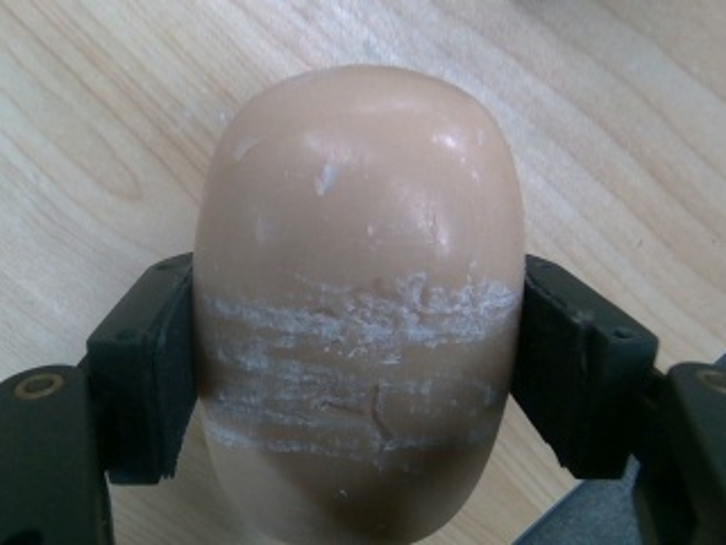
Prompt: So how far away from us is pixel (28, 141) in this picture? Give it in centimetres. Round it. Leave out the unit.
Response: 11

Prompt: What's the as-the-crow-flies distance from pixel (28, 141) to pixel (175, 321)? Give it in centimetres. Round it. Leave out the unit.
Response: 7

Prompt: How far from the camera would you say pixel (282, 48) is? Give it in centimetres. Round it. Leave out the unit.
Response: 11

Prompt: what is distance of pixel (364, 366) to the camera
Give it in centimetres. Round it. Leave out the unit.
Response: 8

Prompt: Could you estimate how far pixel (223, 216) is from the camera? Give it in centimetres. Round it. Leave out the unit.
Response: 8

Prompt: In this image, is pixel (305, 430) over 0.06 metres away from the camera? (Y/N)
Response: Y

